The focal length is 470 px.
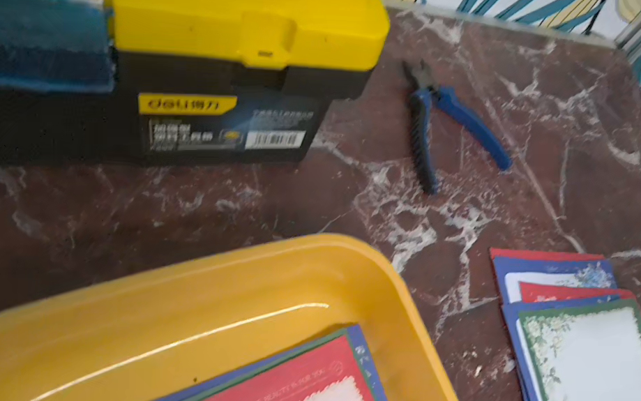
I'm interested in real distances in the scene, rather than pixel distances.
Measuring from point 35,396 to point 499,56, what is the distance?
55.8 centimetres

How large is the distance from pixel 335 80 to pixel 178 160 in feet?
0.44

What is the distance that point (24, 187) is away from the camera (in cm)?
35.9

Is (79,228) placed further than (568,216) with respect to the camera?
No

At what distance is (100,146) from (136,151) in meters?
0.02

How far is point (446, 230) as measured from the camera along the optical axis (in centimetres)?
43.8

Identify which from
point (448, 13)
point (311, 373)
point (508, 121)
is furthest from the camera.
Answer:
point (448, 13)

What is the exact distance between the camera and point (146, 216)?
369mm

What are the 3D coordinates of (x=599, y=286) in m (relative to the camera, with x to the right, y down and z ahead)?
(0.310, 0.087, 0.461)

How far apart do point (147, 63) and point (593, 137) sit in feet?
1.79

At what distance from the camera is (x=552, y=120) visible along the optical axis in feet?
1.88

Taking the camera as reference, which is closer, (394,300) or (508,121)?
(394,300)

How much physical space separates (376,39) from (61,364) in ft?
0.81

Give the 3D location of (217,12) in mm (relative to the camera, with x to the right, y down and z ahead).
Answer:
(-45, -84, 263)

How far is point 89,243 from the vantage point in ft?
1.15

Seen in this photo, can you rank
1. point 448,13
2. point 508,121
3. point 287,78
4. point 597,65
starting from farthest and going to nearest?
point 597,65, point 448,13, point 508,121, point 287,78

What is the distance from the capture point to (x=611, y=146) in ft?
1.94

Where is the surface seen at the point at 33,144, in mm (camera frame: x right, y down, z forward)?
(-161, -27, 336)

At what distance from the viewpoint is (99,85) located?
0.28 m

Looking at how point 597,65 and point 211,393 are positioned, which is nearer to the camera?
point 211,393

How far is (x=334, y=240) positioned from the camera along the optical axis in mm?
316

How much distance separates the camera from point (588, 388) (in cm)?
39.2

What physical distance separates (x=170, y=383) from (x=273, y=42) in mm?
202
